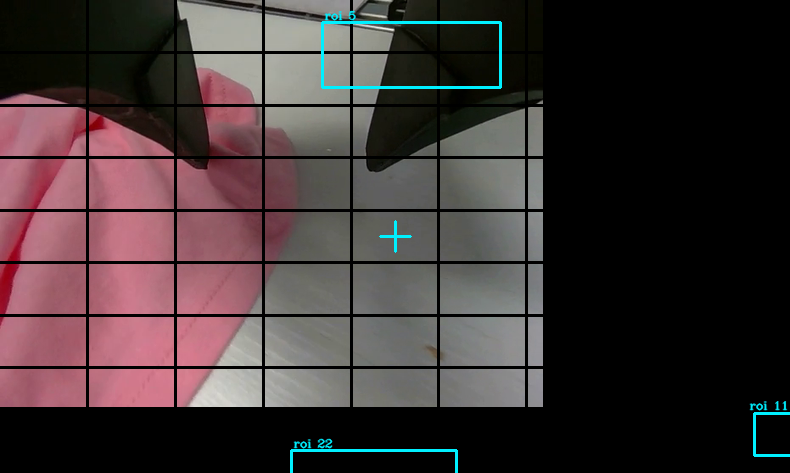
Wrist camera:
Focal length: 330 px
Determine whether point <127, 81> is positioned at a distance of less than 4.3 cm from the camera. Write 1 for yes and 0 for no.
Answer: 0
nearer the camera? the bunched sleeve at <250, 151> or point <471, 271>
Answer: Point <471, 271>.
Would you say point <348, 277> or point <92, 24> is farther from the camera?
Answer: Point <348, 277>.
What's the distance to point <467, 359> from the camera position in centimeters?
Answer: 11.0 cm.
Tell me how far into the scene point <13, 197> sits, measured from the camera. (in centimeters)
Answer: 17.0 cm.
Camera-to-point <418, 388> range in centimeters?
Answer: 10.7 cm.
